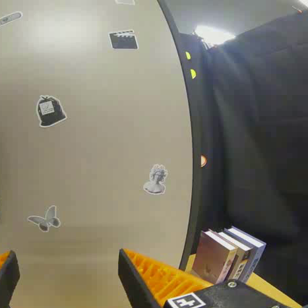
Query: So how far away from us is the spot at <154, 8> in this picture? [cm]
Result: 27.4 cm
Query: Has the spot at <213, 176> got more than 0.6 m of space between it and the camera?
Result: yes
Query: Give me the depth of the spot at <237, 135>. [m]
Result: 1.037 m
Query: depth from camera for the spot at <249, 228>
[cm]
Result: 92.9 cm
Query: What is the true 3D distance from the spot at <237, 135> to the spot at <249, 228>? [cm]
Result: 50.1 cm
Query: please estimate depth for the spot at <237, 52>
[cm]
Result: 96.3 cm
